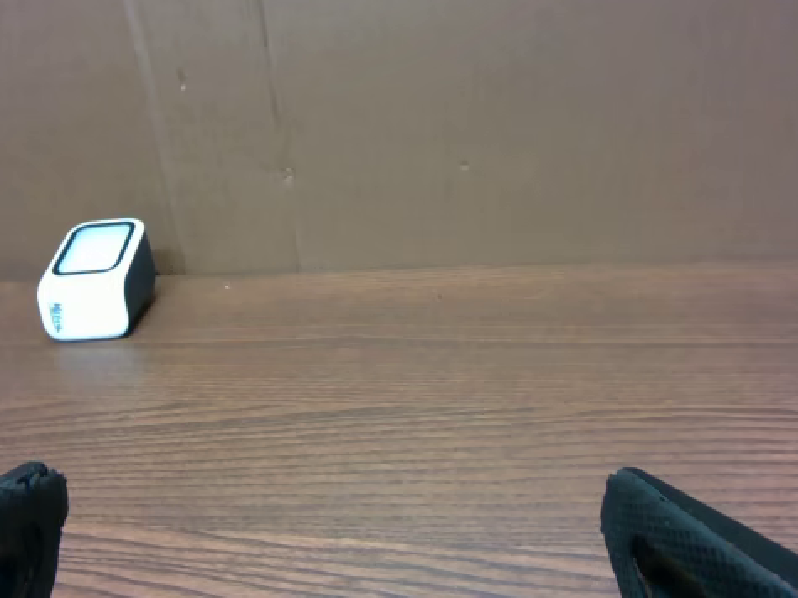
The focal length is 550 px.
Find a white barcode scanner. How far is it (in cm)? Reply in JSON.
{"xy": [98, 284], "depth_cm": 53.1}
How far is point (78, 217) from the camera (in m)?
0.682
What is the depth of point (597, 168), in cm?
55.8
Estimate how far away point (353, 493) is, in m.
0.336
